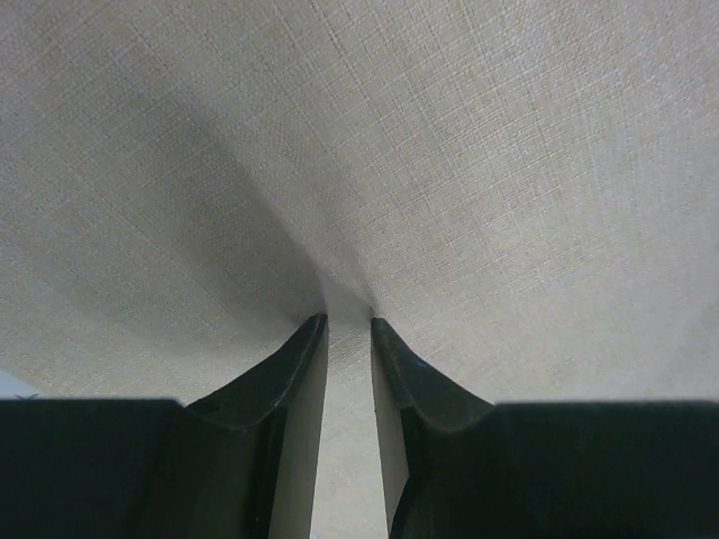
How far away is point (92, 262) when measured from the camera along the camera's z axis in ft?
0.420

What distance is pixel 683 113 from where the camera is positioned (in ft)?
0.402

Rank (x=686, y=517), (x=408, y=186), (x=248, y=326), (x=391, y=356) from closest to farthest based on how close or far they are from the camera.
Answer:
(x=686, y=517)
(x=391, y=356)
(x=408, y=186)
(x=248, y=326)

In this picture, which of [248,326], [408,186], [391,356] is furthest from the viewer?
[248,326]

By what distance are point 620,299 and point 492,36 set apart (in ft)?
0.370

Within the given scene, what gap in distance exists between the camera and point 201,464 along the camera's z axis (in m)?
0.037

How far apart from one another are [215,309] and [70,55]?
7.9 centimetres

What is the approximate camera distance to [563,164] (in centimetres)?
12.8

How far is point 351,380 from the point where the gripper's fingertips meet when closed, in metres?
0.034

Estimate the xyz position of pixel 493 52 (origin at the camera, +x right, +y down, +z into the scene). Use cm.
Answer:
(3.5, -5.4, 10.7)

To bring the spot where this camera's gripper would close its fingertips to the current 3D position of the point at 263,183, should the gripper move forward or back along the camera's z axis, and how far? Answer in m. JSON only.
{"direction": "back", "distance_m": 0.029}

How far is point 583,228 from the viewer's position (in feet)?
0.468

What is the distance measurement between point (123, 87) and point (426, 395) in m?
0.096

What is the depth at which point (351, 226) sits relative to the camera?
0.431 ft

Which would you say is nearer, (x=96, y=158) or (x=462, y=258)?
(x=96, y=158)

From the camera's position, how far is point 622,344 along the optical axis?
18.2 centimetres

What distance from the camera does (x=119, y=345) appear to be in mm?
148

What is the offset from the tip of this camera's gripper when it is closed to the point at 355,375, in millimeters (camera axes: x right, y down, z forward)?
(3, 22, 23)

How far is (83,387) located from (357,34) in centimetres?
15.0

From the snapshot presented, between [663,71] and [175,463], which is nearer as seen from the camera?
[175,463]

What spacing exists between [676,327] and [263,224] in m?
0.172

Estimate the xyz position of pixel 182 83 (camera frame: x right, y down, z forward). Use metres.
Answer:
(-0.039, -0.044, 0.102)

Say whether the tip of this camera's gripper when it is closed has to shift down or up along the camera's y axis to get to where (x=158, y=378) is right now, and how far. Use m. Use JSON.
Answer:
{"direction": "down", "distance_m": 0.021}

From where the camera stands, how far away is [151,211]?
0.121 metres

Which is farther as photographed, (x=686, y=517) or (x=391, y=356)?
(x=391, y=356)

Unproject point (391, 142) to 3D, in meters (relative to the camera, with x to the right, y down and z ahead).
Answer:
(0.011, -0.035, 0.117)
